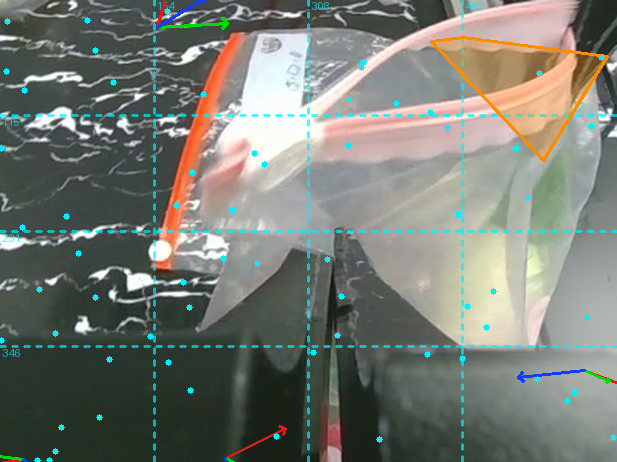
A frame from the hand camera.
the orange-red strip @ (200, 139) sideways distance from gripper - 0.122 meters left
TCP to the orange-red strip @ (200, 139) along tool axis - 0.267 meters
